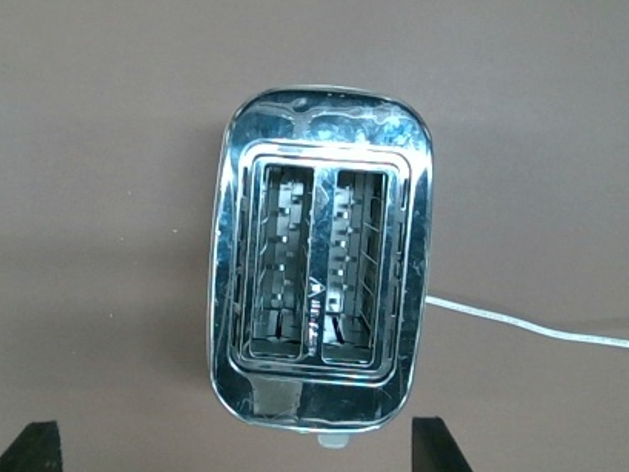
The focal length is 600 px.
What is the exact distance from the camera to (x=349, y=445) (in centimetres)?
62.6

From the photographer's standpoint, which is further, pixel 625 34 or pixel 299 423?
pixel 625 34

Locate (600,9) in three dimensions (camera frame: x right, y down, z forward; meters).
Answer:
(0.280, -0.222, 0.590)

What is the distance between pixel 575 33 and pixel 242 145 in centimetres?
38.0

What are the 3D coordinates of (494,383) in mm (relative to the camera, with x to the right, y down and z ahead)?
(182, 150, 623)

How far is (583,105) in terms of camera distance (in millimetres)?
599

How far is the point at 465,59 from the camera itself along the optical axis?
0.59 metres

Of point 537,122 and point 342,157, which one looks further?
point 537,122

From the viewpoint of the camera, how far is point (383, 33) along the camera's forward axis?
586 millimetres

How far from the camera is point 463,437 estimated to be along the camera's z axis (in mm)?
628

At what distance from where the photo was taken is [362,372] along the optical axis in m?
0.43

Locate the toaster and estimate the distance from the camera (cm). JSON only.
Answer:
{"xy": [322, 257], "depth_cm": 42.5}

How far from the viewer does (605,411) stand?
0.63 m

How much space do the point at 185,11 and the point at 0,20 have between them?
0.19m

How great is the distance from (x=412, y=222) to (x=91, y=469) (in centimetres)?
44.2

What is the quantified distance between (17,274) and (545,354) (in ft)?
1.79

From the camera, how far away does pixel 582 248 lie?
61.2 centimetres

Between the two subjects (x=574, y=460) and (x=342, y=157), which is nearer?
(x=342, y=157)
